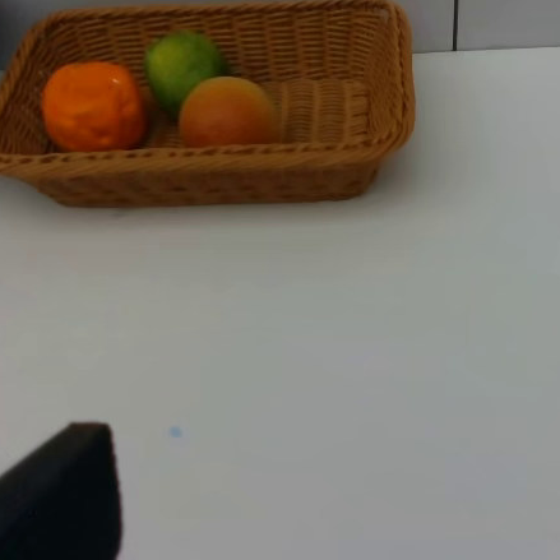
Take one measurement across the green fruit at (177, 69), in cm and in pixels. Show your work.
True size ≈ 5.7 cm
Endpoints: (152, 89), (212, 43)
Size in the image = sqrt((212 - 152)^2 + (89 - 43)^2) = 76 px
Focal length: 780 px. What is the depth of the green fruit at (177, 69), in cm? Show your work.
Distance from the camera = focal length * true size / size in the image = 780 * 5.7 / 76 = 58.5 cm
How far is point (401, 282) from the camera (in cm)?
49.7
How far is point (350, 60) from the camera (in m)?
0.641
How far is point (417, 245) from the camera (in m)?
0.518
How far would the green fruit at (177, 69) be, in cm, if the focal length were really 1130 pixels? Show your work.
Distance from the camera = focal length * true size / size in the image = 1130 * 5.7 / 76 = 84.8 cm
